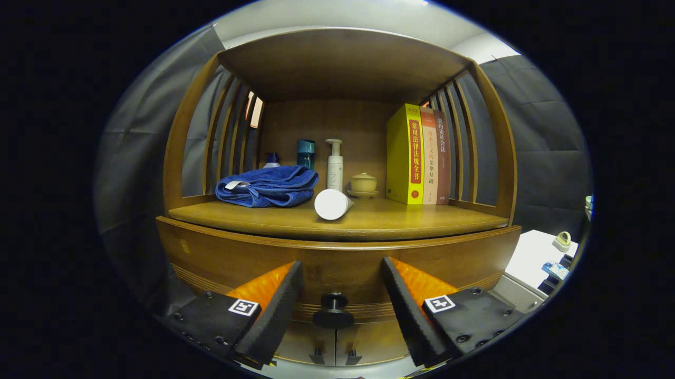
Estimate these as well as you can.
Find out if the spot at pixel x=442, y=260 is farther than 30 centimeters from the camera no
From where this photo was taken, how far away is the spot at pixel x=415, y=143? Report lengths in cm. The depth of the spot at pixel x=415, y=143 is 36.5 centimeters.
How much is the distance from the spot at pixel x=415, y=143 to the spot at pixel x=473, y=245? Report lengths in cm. In the real scene, the spot at pixel x=415, y=143 and the spot at pixel x=473, y=245 are separated by 29.7 centimeters, point to point.
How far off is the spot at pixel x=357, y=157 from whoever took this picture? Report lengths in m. The distance from the camera to the spot at pixel x=357, y=157 is 0.519 meters.
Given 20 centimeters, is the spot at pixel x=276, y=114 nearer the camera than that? no
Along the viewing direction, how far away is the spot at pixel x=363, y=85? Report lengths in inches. The z-distance from the camera to the spot at pixel x=363, y=85 is 16.4 inches.
